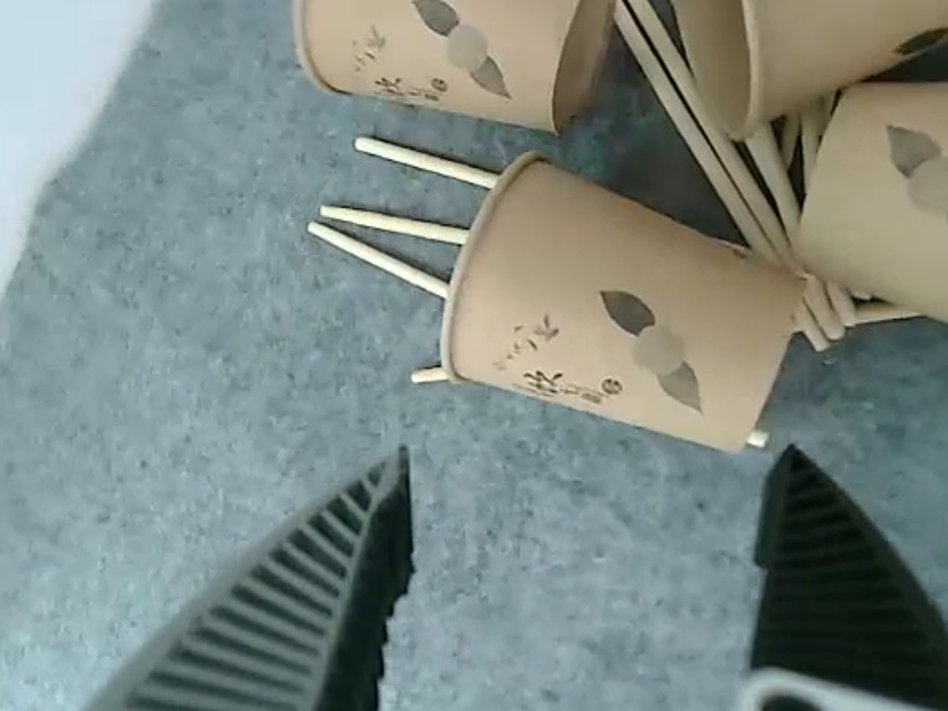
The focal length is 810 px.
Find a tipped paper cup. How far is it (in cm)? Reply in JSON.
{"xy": [632, 328], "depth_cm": 21.4}
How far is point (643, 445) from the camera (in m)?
0.275
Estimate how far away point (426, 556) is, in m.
0.307
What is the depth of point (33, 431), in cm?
39.9
